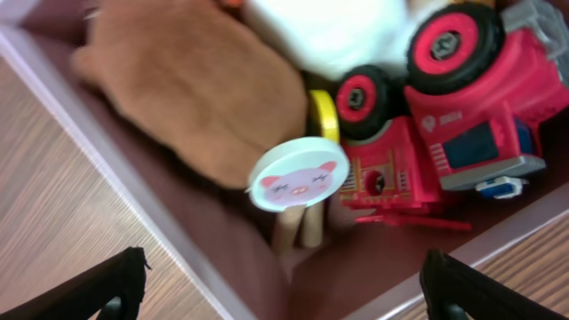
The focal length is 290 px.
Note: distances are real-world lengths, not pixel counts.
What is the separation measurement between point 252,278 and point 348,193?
0.214 feet

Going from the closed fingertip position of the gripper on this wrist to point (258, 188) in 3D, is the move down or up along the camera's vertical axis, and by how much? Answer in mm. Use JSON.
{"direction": "up", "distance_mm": 21}

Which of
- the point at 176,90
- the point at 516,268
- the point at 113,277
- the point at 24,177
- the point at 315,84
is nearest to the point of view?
the point at 113,277

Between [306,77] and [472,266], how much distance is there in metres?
0.109

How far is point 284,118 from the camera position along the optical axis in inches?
4.70

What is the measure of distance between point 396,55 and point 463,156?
0.055 meters

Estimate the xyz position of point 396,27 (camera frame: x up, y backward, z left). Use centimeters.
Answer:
(6.0, -12.8, -5.0)

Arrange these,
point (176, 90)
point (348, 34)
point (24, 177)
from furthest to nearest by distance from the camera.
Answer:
point (24, 177)
point (348, 34)
point (176, 90)

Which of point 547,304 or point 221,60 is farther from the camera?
point 547,304

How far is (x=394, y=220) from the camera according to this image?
0.469 ft

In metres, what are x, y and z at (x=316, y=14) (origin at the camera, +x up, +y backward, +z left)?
(0.061, -0.120, -0.013)

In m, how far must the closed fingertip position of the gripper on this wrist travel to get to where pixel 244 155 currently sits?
0.048

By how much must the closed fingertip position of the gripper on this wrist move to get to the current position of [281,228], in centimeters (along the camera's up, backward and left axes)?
(-0.8, -8.5, 0.1)

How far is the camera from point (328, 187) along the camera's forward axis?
0.145 m

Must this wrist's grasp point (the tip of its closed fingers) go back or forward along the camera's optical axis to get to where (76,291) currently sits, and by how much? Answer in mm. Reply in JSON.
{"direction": "back", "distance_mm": 30}

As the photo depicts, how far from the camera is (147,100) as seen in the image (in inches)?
4.37

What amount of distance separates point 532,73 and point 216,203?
14.8 cm

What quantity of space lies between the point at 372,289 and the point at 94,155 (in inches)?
5.07

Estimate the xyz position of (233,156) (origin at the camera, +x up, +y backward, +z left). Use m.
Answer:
(0.002, -0.122, 0.022)

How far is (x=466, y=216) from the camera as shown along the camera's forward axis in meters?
0.125

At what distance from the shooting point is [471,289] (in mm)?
70

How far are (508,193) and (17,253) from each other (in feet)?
1.087

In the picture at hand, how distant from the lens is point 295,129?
0.126m

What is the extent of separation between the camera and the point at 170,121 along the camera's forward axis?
0.114 metres

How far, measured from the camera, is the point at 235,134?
0.378ft

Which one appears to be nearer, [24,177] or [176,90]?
[176,90]

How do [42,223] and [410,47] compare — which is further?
[42,223]
